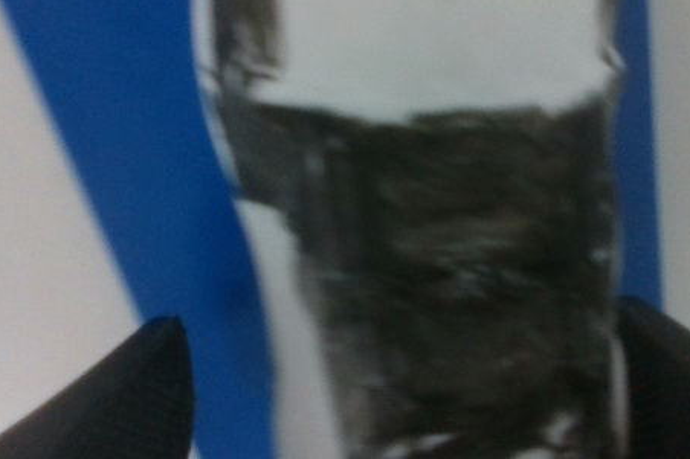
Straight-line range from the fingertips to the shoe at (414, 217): 4.1 centimeters.
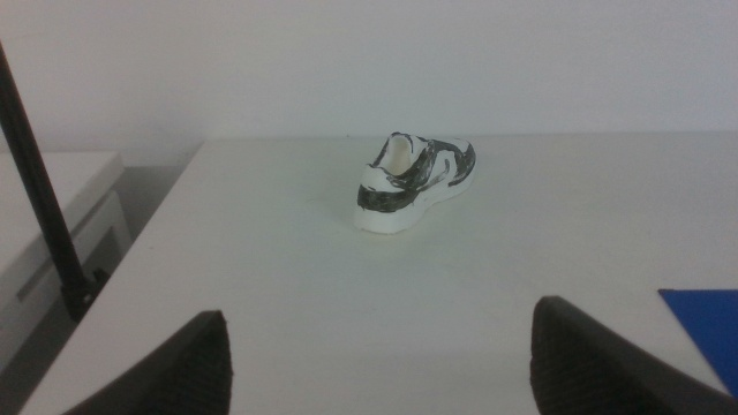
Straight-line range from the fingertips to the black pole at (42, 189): 39.6 centimeters.
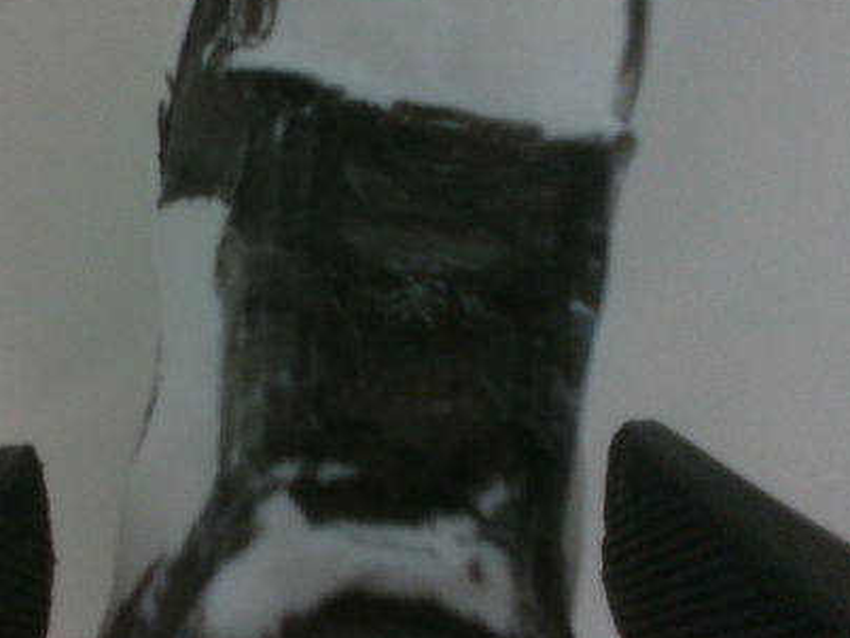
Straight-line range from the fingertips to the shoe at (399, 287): 4.5 centimeters.
